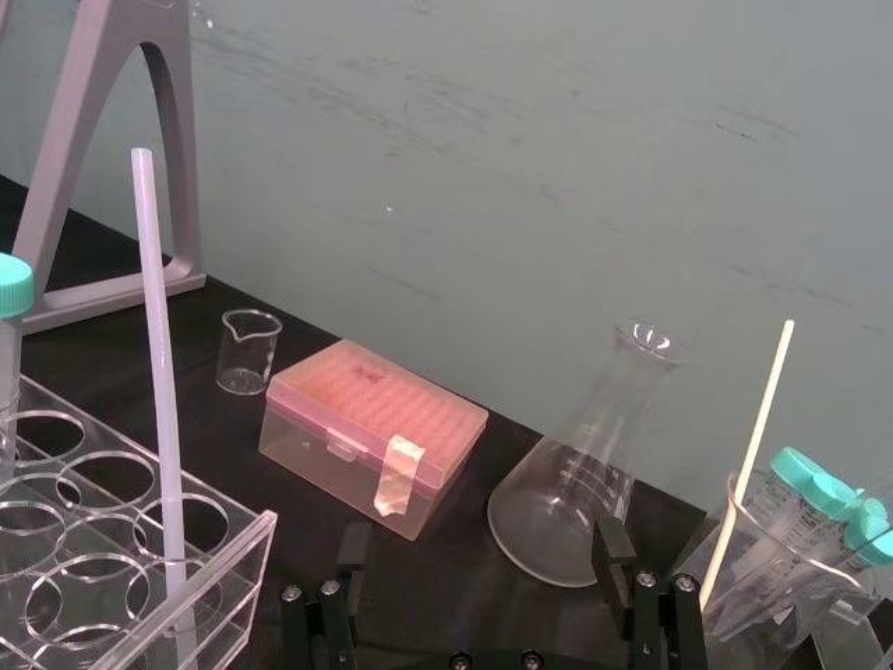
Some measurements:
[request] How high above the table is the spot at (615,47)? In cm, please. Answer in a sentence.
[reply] Its height is 31.8 centimetres.
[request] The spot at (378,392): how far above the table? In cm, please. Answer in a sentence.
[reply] Its height is 5.4 centimetres.
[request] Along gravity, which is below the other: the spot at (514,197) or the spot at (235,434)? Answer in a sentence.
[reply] It's the spot at (235,434).
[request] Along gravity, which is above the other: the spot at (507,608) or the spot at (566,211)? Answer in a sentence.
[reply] The spot at (566,211) is higher.
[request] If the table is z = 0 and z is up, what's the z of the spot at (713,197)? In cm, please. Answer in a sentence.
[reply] It's 21.3 centimetres up.
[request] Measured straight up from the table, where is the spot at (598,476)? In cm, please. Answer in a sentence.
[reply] Its height is 7.1 centimetres.
